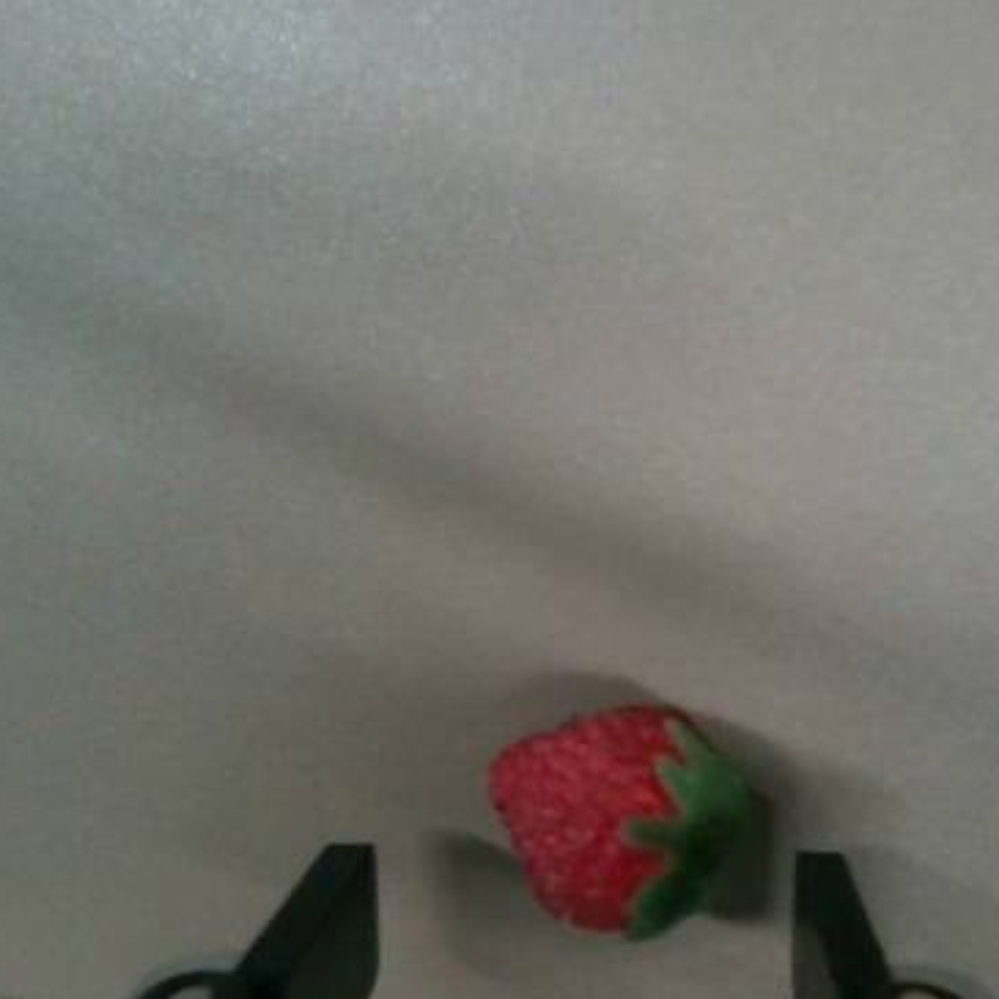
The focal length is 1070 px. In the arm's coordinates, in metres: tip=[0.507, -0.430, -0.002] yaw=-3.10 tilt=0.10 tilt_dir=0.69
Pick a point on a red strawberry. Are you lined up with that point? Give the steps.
Red strawberry: at (621, 805)
Where the gripper would land: (584, 938)
Error right in the image ≈ 0.009 m
Error up in the image ≈ 0.030 m
Image right, in the arm's axes = (cos(yaw), sin(yaw)) = (cos(-3.10), sin(-3.10)) = (-0.999, -0.042)
Image up, in the arm's axes = (-sin(yaw), cos(yaw)) = (0.042, -0.999)
Move = error right × image right + error up × image up = 0.009 × (-0.999, -0.042) + 0.030 × (0.042, -0.999) = (-0.008, -0.030) m
New position = tip + move = (0.507, -0.430) + (-0.008, -0.030) = (0.499, -0.460) m
Distance to move = √((-0.008)² + (-0.030)²) = 0.031 m
Lined up (within 0.02 m)? 0.031 ≥ 0.02, so no
